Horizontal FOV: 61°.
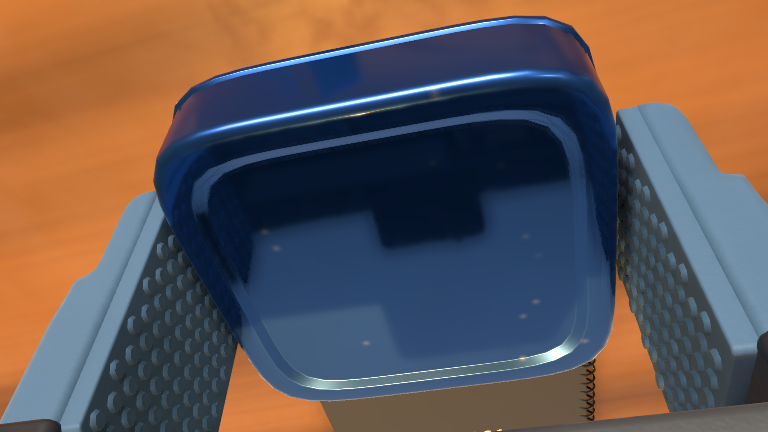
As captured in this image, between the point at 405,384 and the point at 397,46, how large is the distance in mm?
74

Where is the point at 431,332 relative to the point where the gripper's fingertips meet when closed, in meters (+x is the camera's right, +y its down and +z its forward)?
(0.005, 0.022, 0.001)

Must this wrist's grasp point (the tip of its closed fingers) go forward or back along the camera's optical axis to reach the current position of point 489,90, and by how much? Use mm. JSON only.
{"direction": "back", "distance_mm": 38}

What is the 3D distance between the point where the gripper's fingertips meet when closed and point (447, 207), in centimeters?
2.3

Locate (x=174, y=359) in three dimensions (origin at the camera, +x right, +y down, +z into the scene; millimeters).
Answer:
(-37, 25, 114)

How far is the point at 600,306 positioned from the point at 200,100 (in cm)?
8.3

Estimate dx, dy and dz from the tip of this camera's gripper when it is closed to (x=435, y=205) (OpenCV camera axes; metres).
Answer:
(0.004, -0.003, -0.022)

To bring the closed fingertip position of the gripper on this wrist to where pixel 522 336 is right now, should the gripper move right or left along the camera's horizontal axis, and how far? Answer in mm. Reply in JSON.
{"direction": "right", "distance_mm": 24}

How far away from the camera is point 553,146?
101 millimetres

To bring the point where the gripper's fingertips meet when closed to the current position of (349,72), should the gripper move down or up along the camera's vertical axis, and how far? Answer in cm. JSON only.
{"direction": "up", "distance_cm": 2.4}

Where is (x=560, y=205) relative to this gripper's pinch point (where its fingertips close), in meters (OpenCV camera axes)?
(0.026, -0.003, -0.022)

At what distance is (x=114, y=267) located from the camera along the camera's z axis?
10.9 cm

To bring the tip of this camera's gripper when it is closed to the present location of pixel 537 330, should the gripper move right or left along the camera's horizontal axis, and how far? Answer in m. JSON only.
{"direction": "right", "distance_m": 0.027}

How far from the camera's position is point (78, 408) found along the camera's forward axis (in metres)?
0.09

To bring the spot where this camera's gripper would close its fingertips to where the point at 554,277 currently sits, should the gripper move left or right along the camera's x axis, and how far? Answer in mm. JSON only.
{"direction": "right", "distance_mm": 28}

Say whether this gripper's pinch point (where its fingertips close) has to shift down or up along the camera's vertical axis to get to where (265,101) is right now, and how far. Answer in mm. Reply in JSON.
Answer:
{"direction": "up", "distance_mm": 19}

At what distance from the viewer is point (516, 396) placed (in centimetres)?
36.6

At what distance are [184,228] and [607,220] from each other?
72 millimetres

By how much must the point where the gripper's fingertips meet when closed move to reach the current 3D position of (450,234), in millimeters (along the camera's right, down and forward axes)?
(7, 2, -18)

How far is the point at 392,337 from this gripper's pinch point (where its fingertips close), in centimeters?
2.4
